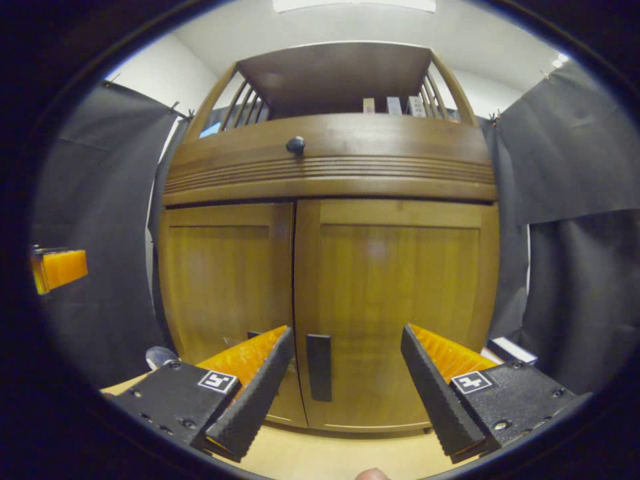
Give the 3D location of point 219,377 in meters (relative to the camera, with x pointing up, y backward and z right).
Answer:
(-0.067, -0.068, -0.048)

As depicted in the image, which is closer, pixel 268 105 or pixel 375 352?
pixel 375 352

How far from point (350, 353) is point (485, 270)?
0.22 metres

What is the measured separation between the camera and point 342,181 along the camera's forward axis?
24.3cm

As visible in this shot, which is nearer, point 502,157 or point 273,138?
point 273,138

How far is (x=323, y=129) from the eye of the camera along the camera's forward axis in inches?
10.31

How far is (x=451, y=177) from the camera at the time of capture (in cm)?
22.0

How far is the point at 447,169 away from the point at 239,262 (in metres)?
0.31

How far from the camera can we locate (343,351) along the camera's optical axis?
0.25 metres

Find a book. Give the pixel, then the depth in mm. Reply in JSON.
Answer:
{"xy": [509, 351], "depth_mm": 261}

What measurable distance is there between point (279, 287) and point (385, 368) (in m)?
0.19

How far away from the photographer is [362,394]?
239 millimetres

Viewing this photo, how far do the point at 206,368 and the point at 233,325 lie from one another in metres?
0.23

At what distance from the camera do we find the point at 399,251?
0.23m

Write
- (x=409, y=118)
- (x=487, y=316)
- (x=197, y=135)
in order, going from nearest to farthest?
(x=487, y=316)
(x=409, y=118)
(x=197, y=135)

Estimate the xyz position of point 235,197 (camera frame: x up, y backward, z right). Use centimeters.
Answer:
(6.6, -27.3, -11.8)

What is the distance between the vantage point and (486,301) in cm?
20.6

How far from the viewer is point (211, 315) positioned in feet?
0.95
